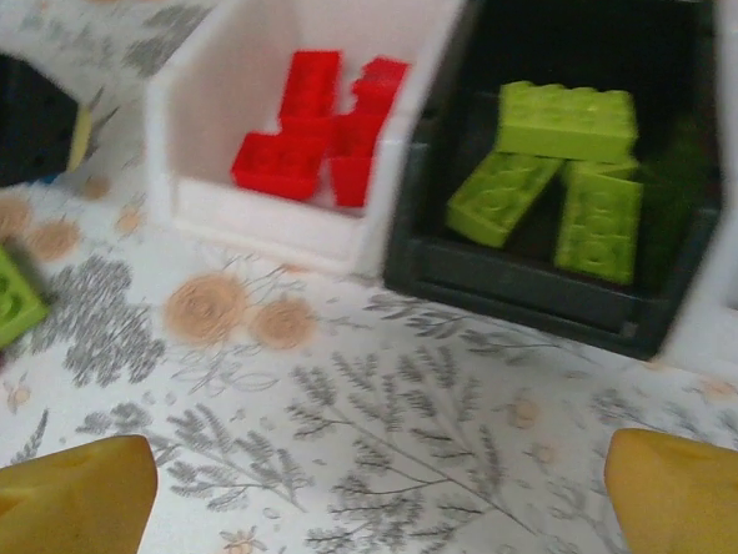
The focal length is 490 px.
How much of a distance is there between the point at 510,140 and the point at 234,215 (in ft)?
0.469

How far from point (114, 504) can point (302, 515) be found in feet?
0.436

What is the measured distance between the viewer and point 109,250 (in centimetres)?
27.1

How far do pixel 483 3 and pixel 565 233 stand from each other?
12.2cm

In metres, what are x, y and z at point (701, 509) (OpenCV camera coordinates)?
(0.047, 0.033, 0.068)

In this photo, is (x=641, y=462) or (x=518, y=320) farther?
(x=518, y=320)

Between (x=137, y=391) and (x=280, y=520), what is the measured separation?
9.1 cm

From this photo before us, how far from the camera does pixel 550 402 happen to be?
217 millimetres

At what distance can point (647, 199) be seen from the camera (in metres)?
0.228

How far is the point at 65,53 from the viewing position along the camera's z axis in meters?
0.364

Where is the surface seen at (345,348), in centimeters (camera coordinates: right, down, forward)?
(-1.1, 3.4, 23.5)

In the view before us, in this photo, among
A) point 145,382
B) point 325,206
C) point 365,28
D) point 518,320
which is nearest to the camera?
point 518,320

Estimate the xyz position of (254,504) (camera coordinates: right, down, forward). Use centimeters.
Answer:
(-4.8, 9.4, 20.2)

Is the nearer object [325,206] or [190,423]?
[190,423]

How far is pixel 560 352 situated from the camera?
9.01 inches

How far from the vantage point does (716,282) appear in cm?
17.9

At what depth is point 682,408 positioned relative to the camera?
0.213 m

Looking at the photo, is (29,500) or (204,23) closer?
(29,500)

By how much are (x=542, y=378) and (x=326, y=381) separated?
0.100 m

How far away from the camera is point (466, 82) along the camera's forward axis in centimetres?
24.4

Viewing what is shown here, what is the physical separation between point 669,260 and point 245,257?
200mm

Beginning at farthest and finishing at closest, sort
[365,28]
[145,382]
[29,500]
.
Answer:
[365,28], [145,382], [29,500]

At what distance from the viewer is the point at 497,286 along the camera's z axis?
0.207 meters
